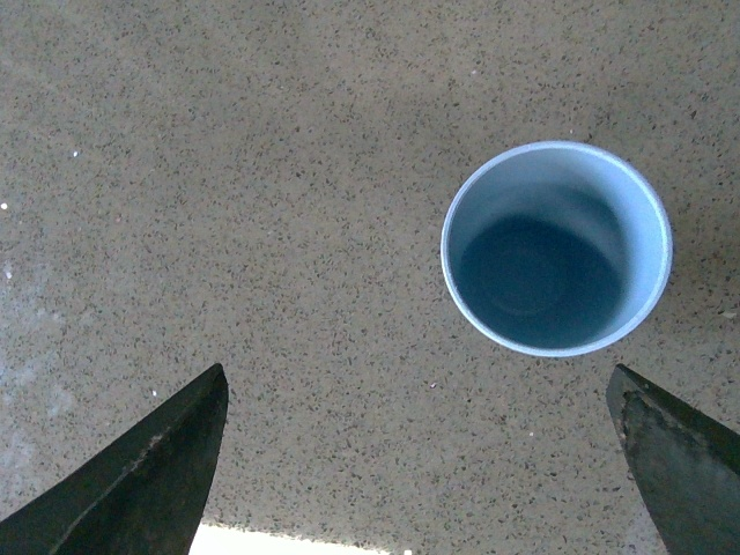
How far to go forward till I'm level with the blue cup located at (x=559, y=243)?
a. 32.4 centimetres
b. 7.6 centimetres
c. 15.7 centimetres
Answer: c.
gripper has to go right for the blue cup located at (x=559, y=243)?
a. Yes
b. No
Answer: a.
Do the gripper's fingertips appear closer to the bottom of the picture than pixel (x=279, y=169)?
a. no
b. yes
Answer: b.
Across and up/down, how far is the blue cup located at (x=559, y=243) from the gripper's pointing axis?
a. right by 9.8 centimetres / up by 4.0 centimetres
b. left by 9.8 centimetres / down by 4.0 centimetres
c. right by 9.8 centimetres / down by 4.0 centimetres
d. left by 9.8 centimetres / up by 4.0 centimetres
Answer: c.
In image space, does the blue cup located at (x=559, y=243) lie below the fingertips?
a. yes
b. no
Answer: b.
